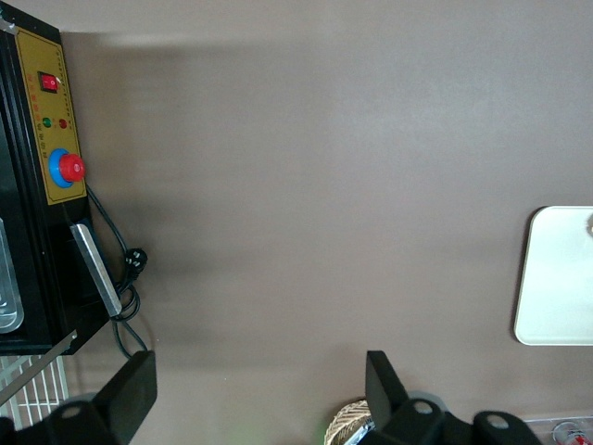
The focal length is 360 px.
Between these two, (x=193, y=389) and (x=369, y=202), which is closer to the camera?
(x=369, y=202)

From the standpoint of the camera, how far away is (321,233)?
1.980 feet

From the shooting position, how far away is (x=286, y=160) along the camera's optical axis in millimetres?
575

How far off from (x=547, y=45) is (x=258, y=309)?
2.027ft

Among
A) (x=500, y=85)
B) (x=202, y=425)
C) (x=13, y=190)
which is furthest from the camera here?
(x=202, y=425)

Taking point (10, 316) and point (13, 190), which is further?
point (10, 316)

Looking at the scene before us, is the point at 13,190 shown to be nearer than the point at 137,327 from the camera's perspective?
Yes

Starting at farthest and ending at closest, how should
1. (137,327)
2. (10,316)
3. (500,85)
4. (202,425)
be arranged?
(202,425)
(137,327)
(500,85)
(10,316)

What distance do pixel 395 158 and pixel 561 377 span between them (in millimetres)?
527

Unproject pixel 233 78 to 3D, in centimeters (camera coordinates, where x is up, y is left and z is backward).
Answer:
(22.8, 10.1, -54.7)

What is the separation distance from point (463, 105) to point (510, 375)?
0.501 metres

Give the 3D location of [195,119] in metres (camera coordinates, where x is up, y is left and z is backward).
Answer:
(0.169, 0.161, -0.559)

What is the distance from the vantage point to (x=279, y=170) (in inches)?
22.77

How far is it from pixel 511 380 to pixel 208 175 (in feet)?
2.194

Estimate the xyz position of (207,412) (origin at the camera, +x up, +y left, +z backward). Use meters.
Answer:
(-0.354, 0.177, -0.686)

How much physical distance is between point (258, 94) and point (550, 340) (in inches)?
26.32

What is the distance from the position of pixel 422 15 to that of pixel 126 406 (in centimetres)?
60.3

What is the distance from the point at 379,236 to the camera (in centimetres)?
60.5

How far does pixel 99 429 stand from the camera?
0.087m

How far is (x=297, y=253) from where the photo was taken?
0.612 metres

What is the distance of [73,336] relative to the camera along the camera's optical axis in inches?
20.15

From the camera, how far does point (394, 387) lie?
0.356 feet

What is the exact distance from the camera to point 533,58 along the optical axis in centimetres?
54.0
